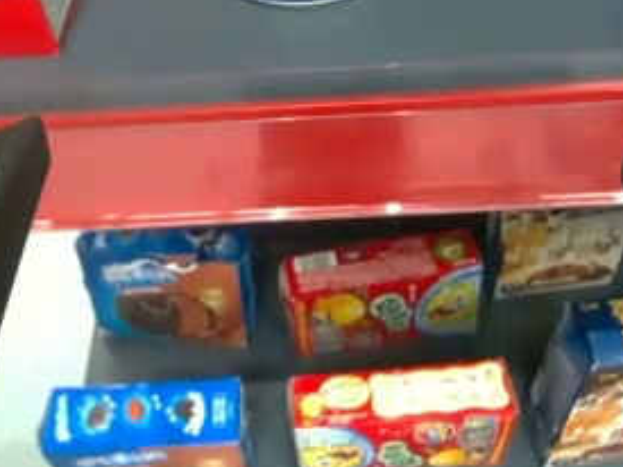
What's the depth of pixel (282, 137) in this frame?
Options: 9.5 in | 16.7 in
9.5 in
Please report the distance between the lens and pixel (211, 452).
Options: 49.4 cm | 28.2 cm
49.4 cm
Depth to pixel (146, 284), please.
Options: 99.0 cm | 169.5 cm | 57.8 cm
57.8 cm
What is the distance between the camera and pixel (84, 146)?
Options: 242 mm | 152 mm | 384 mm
242 mm
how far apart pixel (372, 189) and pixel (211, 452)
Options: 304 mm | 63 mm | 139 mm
304 mm
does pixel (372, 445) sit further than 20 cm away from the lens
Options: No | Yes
Yes
